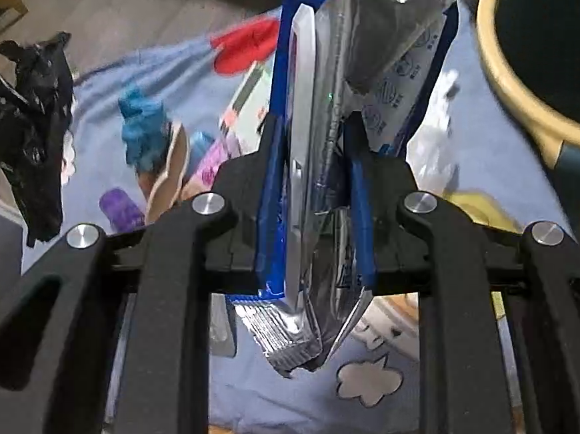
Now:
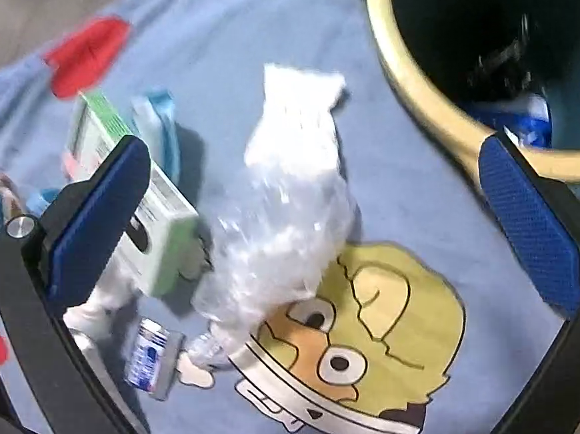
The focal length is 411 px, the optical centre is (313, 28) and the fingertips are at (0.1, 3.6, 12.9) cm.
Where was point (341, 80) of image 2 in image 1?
[454, 77]
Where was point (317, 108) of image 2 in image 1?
[436, 93]
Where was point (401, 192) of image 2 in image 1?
[490, 157]
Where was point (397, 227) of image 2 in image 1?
[484, 181]
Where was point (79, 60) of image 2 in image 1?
[241, 47]
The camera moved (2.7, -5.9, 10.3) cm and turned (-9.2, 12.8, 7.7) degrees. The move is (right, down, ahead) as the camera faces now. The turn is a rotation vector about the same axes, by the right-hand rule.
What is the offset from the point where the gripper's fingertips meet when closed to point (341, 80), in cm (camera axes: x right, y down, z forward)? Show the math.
Match in image 1: (454, 77)
Lens distortion: small
Corrected for the turn = (454, 77) rotated by (9.2, -12.8, -7.7) degrees = (358, -2)
Disparity in y = -2 - 80 = -82 px
Pixels from centre = -2 - 28 = -30 px
Depth = (focal length · move down - pixels from centre · move ahead) / disparity = (411 · (-5.9) - (-30) · 10.3) / (-82) = (-2424.9 - (-309)) / (-82) = -2115.9 / (-82) = 25.8 cm
Right of the camera = (x - centre x) · depth / focal length = (341 - 313) · 25.8 / 411 = 1.8 cm
Down from the camera = (y - centre y) · depth / focal length = (80 - 28) · 25.8 / 411 = 3.3 cm
Offset = (right, down, depth) - fingertips = (1.8, 3.3, 25.8) - (0.1, 3.6, 12.9) = (1.7, -0.3, 12.9) cm
Is that point where the fingertips would close? no
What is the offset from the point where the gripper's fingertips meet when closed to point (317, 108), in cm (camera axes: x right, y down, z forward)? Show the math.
Match in image 1: (436, 93)
Lens distortion: small
Corrected for the turn = (436, 93) rotated by (9.2, -12.8, -7.7) degrees = (343, 15)
Disparity in y = 15 - 108 = -93 px
Pixels from centre = 15 - 28 = -13 px
Depth = (focal length · move down - pixels from centre · move ahead) / disparity = (411 · (-5.9) - (-13) · 10.3) / (-93) = (-2424.9 - (-133.9)) / (-93) = -2291 / (-93) = 24.6 cm
Right of the camera = (x - centre x) · depth / focal length = (317 - 313) · 24.6 / 411 = 0.2 cm
Down from the camera = (y - centre y) · depth / focal length = (108 - 28) · 24.6 / 411 = 4.8 cm
Offset = (right, down, depth) - fingertips = (0.2, 4.8, 24.6) - (0.1, 3.6, 12.9) = (0.1, 1.2, 11.7) cm
Is that point where the fingertips would close? no
